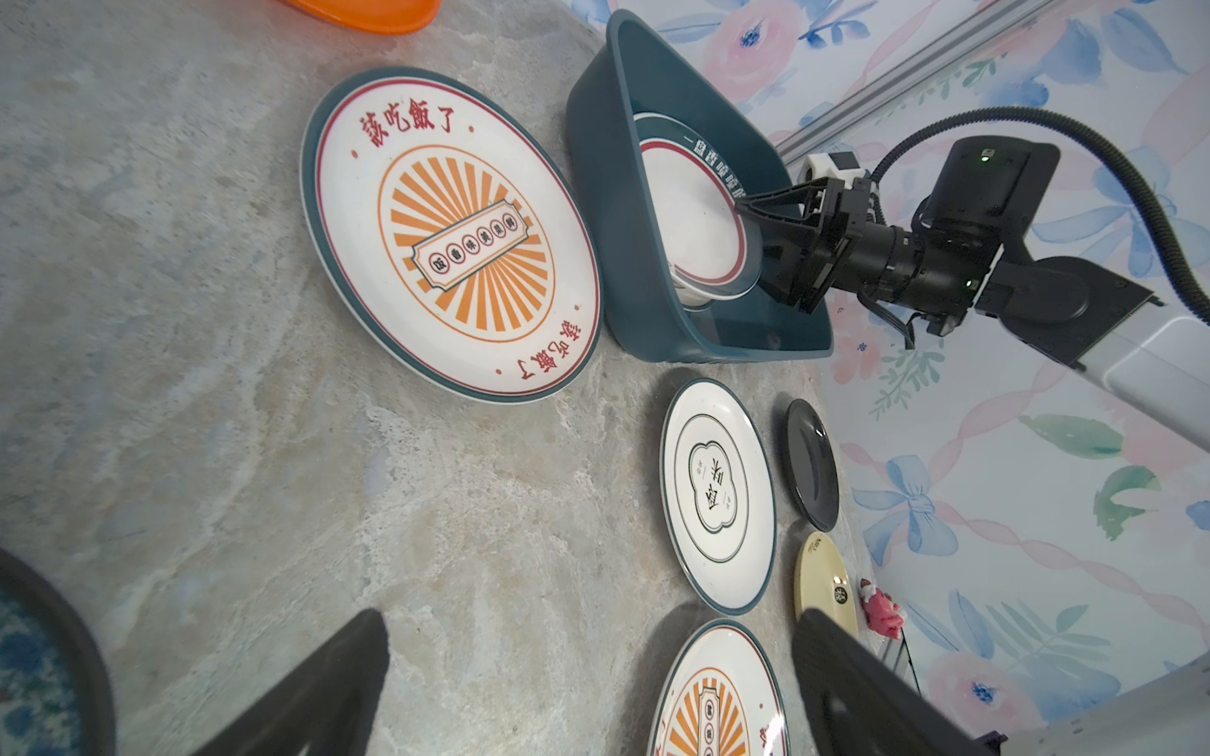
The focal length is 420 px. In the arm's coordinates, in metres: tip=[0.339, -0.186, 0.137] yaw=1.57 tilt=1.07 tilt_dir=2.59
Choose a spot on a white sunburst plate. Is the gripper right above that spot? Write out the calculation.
White sunburst plate: at (443, 216)
Going straight down, the gripper lands at: (394, 598)
Error right in the picture ≈ -0.005 m, after correcting for the viewing angle (in raw pixels, the point is right of the landing spot)
Error up in the picture ≈ 0.185 m
Picture right, in the arm's axes = (cos(yaw), sin(yaw)) = (cos(1.57), sin(1.57)) = (0.001, 1.000)
Picture up, in the arm's axes = (-sin(yaw), cos(yaw)) = (-1.000, 0.001)
Move = error right × picture right + error up × picture up = -0.005 × (0.001, 1.000) + 0.185 × (-1.000, 0.001) = (-0.185, -0.005) m
New position = tip + move = (0.339, -0.186) + (-0.185, -0.005) = (0.154, -0.191) m
Distance to move = √((-0.185)² + (-0.005)²) = 0.185 m
Lined up (within 0.02 m)? 0.185 ≥ 0.02, so no
